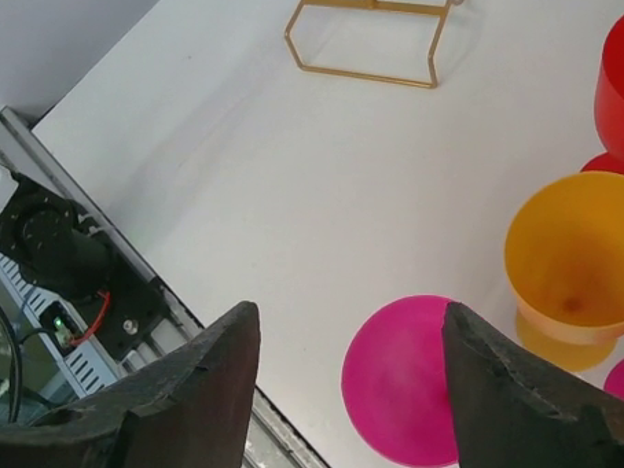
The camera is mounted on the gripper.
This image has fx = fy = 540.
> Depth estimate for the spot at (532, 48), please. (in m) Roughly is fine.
0.49 m
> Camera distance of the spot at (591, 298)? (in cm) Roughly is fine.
33 cm
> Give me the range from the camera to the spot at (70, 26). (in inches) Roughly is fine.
29 in
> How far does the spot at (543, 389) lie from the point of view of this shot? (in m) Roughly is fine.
0.08 m
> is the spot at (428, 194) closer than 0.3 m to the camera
nope
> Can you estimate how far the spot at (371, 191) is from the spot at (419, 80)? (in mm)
126 mm
